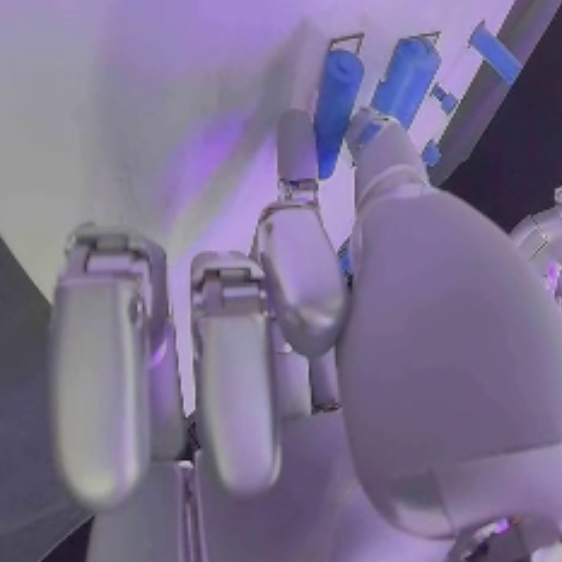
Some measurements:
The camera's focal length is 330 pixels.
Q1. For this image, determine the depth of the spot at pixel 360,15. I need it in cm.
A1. Around 11.3 cm.

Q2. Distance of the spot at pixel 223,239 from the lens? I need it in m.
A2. Roughly 0.169 m from the viewpoint.

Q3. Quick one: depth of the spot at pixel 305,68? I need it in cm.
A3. About 11.8 cm from the camera.

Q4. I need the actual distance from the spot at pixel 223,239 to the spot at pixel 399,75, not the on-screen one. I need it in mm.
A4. They're about 107 mm apart.

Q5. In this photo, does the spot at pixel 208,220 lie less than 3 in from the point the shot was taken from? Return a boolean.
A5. False

